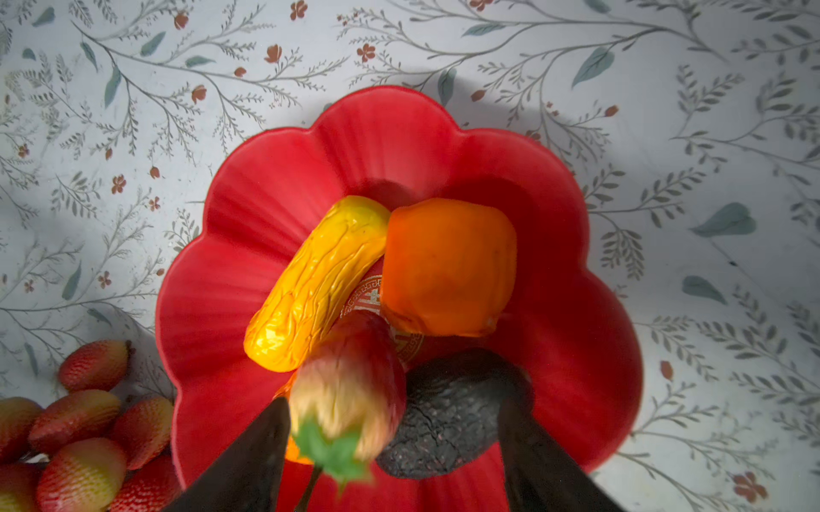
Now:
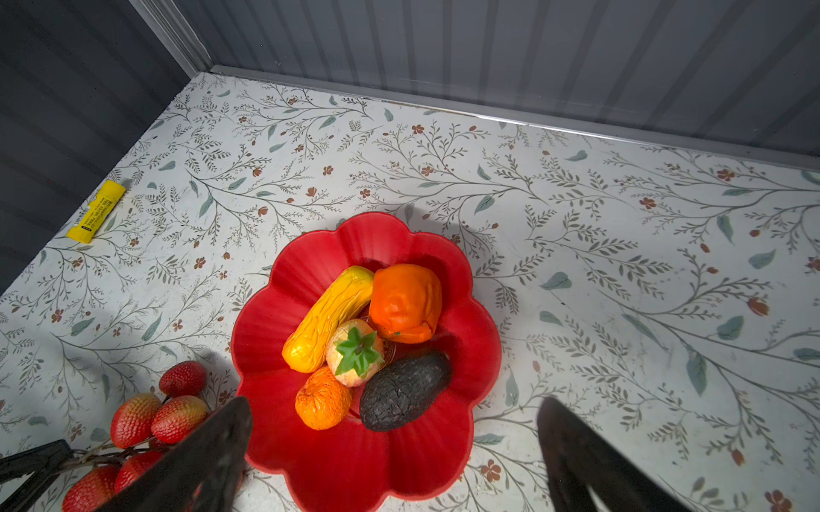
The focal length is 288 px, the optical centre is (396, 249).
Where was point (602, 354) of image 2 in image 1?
[797, 357]
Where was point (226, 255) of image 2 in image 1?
[153, 171]
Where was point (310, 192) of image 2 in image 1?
[272, 55]
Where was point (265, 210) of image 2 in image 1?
[203, 92]
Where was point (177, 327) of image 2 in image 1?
[104, 282]
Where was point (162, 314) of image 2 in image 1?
[82, 262]
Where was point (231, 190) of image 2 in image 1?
[145, 56]
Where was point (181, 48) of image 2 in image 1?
out of view
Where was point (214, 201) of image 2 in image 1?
[123, 78]
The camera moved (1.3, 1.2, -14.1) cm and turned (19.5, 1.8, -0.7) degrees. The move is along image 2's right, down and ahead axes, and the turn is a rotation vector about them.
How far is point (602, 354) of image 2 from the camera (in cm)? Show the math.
Same point in image 1: (797, 357)
Lens distortion: small
Corrected for the turn = (797, 357) rotated by (-19.5, -1.8, 0.7) degrees = (852, 488)
Disparity in x = 852 - 602 = 250 px
Pixels from centre = 852 - 396 = 456 px
Depth = (focal length * move right - pixels from centre * move ahead) / disparity = (288 * 1.3 - 456 * (-14.1)) / 250 = (374.4 - (-6429.6)) / 250 = 6804 / 250 = 27.2 cm
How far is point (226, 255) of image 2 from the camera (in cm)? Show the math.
Same point in image 1: (153, 171)
Lens distortion: small
Corrected for the turn = (153, 171) rotated by (-19.5, -1.8, 0.7) degrees = (146, 267)
Disparity in x = 146 - 226 = -80 px
Pixels from centre = 146 - 396 = -250 px
Depth = (focal length * move right - pixels from centre * move ahead) / disparity = (288 * 1.3 - (-250) * (-14.1)) / (-80) = (374.4 - 3525) / (-80) = -3150.6 / (-80) = 39.4 cm
